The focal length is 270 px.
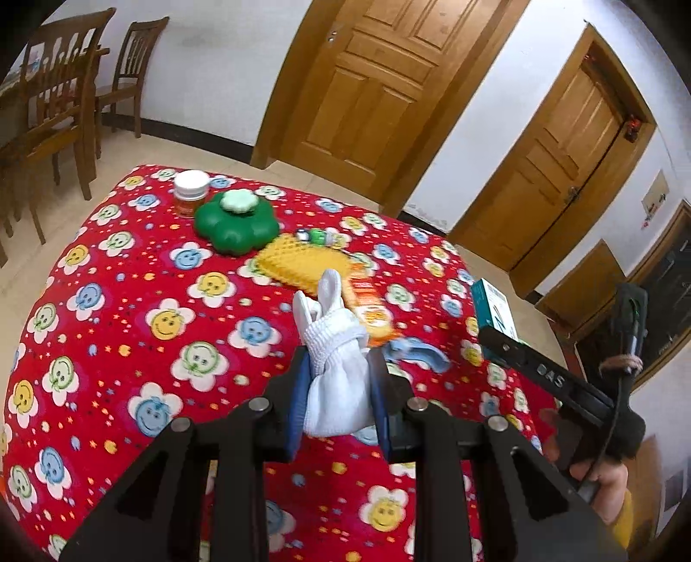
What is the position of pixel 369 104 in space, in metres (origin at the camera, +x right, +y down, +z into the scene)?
(0.161, -1.079, 1.309)

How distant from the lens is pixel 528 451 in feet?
0.16

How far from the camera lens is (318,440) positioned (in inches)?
6.56

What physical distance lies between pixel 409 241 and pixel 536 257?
2.01 meters

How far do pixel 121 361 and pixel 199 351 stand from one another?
0.07 m

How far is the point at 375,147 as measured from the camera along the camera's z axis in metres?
1.49

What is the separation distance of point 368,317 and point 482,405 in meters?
0.17

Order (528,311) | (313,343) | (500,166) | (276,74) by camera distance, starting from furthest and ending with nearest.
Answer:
(528,311) > (500,166) > (276,74) > (313,343)

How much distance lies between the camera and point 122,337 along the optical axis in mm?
148

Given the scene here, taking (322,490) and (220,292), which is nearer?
(322,490)

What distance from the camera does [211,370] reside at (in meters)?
0.17

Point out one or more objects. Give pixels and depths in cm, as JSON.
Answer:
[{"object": "white-capped jar", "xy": [189, 192], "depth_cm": 23.3}, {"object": "white rolled sock", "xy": [334, 368], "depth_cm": 10.6}, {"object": "red smiley tablecloth", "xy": [129, 324], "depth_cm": 15.6}, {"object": "green flower-shaped container", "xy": [235, 225], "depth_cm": 24.3}]

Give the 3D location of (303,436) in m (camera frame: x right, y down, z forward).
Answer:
(-0.027, 0.105, 0.164)

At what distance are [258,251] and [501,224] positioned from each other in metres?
1.99

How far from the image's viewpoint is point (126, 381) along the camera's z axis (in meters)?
0.13

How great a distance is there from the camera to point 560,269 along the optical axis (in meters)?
1.60

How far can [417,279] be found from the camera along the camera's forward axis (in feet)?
1.14

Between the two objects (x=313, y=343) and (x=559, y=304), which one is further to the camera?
(x=559, y=304)
